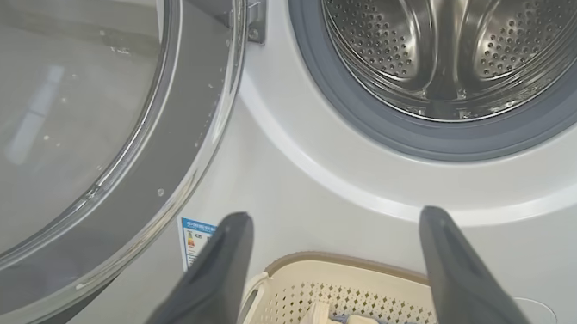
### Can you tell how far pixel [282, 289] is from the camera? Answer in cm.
54 cm

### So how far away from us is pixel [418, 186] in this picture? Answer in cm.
47 cm

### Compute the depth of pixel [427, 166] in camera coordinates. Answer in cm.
46 cm

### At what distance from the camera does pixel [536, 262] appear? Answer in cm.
47 cm

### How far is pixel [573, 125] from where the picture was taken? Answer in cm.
39 cm

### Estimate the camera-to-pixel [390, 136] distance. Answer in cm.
45 cm

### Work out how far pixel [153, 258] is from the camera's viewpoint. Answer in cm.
68 cm

